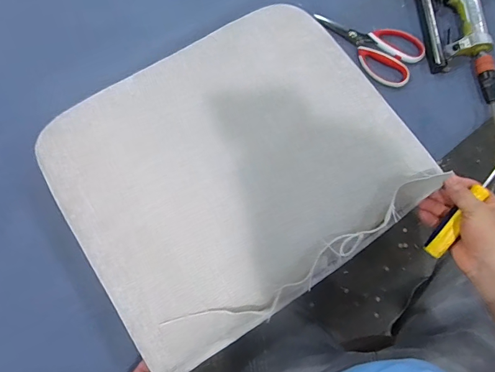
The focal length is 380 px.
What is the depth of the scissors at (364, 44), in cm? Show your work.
Edge pixels: (320, 23), (423, 43)
Physical size across the view ~ 17.5 cm
Size in the image = sqrt((423 - 320)**2 + (43 - 23)**2) = 105 px
Depth = focal length * physical size / size in the image = 380 * 17.5 / 105 = 63.3 cm
